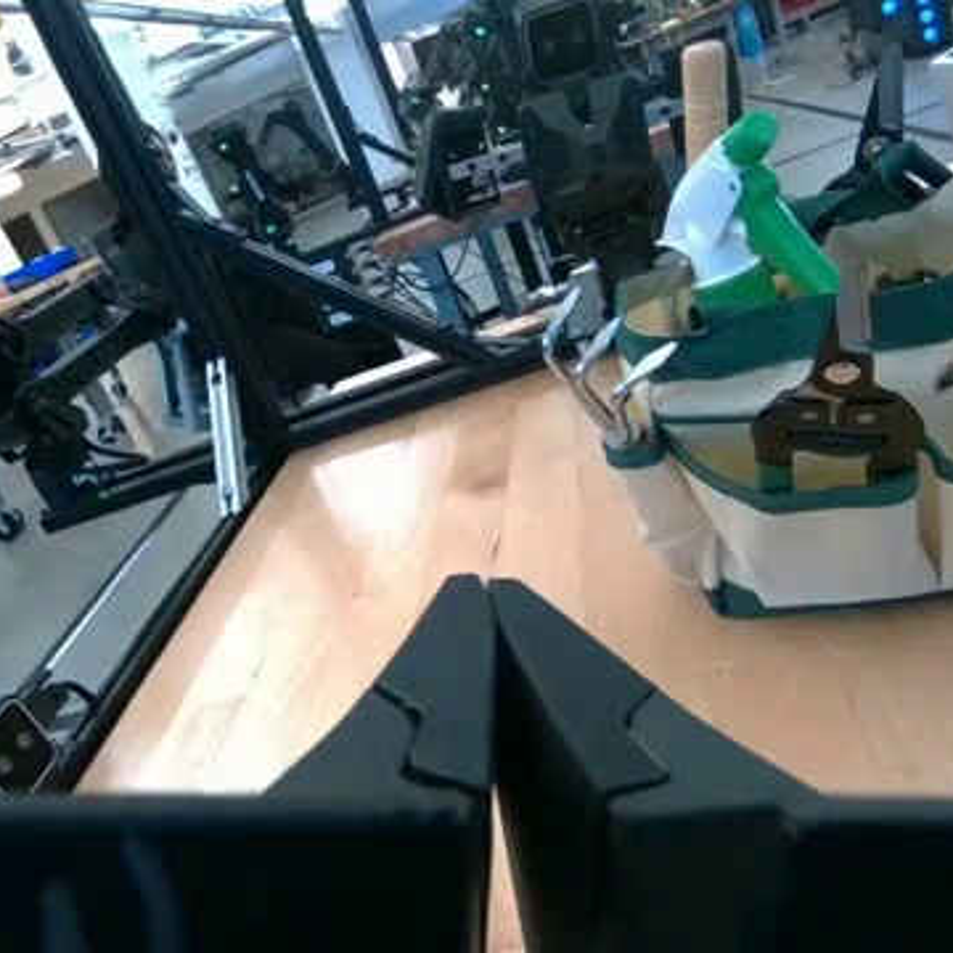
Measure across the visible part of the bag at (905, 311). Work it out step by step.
True size ≈ 16.4 cm
Edges: (888, 153), (937, 592)
Apparent size = √((937 − 888)² + (592 − 153)²) = 442 px
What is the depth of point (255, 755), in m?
0.412
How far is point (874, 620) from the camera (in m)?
0.327
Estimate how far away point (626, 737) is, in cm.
6.6
